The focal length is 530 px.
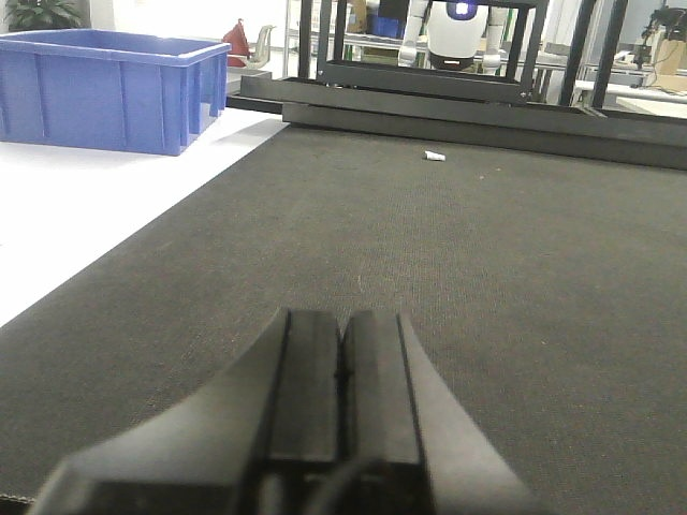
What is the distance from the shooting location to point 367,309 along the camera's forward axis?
1.354 ft

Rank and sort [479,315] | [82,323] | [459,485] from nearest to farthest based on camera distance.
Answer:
1. [459,485]
2. [82,323]
3. [479,315]

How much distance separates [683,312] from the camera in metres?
0.455

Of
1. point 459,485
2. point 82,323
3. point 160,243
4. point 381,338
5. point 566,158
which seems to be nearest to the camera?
point 459,485

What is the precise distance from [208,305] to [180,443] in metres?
0.340

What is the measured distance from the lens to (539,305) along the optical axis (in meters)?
0.443

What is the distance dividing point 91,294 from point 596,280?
0.438 metres

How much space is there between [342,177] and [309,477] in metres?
0.682

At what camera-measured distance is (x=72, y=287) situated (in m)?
0.412

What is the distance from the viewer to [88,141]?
33.81 inches

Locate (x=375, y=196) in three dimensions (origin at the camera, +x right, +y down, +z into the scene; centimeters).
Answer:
(5.7, -4.7, 67.8)

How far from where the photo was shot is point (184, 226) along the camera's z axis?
544 millimetres

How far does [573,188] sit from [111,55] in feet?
2.327

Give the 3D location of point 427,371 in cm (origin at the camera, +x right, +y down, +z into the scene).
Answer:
(1.8, 2.5, 9.7)

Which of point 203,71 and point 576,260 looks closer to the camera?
point 576,260

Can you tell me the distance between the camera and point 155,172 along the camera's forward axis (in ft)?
2.588

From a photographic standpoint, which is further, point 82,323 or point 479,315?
point 479,315

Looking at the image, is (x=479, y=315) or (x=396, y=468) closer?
(x=396, y=468)

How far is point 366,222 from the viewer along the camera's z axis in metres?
0.588

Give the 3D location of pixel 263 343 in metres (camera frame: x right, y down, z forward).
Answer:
(-0.013, 0.021, 0.103)

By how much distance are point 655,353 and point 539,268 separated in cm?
13.8

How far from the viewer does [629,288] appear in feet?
1.606

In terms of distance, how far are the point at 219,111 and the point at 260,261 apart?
31.19 inches
